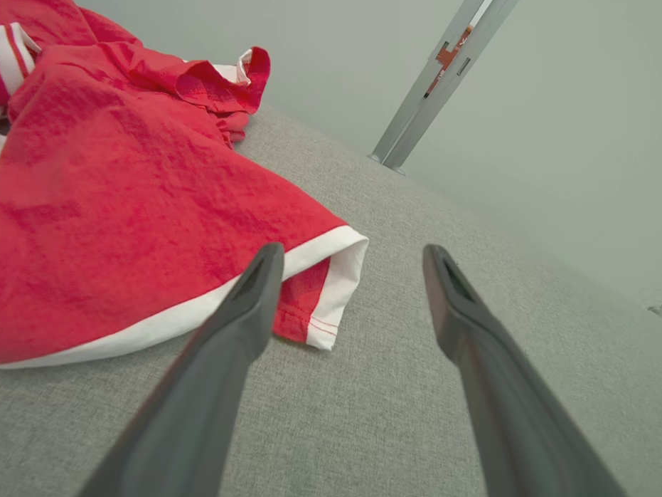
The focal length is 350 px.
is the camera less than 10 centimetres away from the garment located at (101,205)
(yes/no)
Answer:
no
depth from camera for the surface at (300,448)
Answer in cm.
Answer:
about 17.6 centimetres
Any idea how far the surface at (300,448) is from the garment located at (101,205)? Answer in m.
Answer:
about 0.150 metres
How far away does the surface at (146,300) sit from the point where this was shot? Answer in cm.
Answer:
about 15.9 centimetres
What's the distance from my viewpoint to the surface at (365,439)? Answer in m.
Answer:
about 0.191 metres
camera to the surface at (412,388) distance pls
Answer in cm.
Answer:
about 22.2 centimetres
